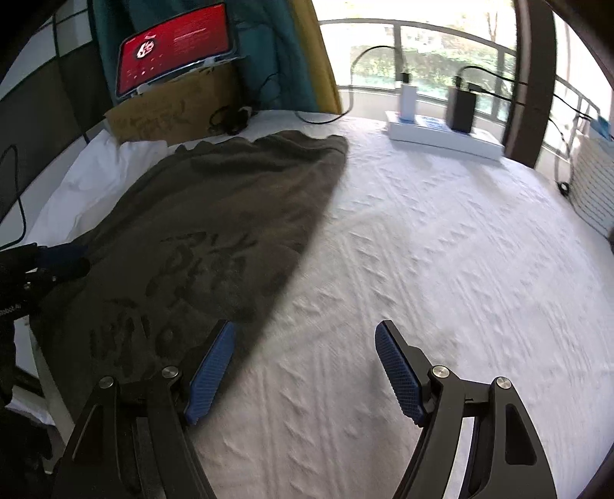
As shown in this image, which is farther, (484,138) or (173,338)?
(484,138)

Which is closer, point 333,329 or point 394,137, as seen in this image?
point 333,329

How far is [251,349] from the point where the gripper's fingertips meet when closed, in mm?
34

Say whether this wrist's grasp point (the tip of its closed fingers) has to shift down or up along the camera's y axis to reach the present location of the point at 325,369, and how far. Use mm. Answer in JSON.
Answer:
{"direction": "down", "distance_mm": 21}

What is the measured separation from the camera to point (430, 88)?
1.21 meters

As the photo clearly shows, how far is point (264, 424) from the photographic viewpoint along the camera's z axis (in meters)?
0.10

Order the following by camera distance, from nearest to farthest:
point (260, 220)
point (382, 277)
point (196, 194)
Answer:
point (382, 277), point (260, 220), point (196, 194)

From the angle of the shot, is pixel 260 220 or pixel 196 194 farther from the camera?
pixel 196 194

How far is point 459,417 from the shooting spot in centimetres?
4.7

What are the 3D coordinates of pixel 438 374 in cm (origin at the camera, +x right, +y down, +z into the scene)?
(4.8, 4.0, 6.8)

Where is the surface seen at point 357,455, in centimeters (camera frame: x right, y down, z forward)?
(2.7, 9.6, 8.7)

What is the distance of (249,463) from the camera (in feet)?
0.29

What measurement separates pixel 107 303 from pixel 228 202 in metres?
0.14

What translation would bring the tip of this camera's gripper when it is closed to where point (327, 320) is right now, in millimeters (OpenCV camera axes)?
(13, -2, 8)

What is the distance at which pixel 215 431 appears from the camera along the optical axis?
0.10m

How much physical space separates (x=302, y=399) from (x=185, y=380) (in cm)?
6.6

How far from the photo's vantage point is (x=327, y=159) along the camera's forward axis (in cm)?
20.5

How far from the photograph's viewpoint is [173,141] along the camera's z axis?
36.1 cm

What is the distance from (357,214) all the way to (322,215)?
29 millimetres

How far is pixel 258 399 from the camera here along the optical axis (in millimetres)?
112

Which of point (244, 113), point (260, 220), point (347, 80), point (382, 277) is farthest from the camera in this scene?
point (347, 80)

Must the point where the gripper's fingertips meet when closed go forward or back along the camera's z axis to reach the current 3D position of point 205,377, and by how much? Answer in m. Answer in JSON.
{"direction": "back", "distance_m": 0.053}

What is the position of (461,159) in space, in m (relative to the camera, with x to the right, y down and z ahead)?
(0.213, -0.140, 0.245)

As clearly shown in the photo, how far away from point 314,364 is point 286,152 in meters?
0.21

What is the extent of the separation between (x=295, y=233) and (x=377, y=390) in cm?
11.2

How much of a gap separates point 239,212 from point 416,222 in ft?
0.48

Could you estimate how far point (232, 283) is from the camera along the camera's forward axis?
0.465 ft
